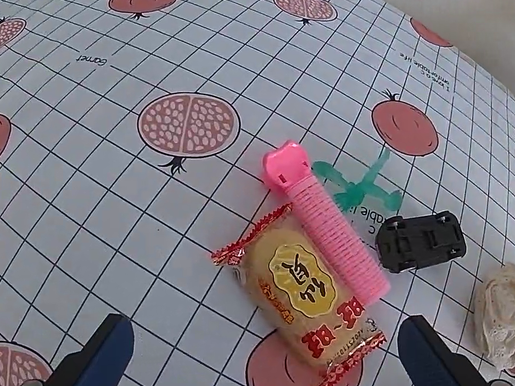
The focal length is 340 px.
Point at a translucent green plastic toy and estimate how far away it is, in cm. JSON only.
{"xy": [356, 188], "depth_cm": 23.9}
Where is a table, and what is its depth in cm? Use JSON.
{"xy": [45, 188], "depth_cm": 19.7}
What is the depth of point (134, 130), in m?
0.22
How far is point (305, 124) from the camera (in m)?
0.25
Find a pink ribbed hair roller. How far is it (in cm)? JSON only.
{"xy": [329, 222], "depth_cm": 20.1}
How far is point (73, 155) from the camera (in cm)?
21.0
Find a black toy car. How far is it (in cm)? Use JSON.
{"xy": [421, 243], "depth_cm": 20.7}
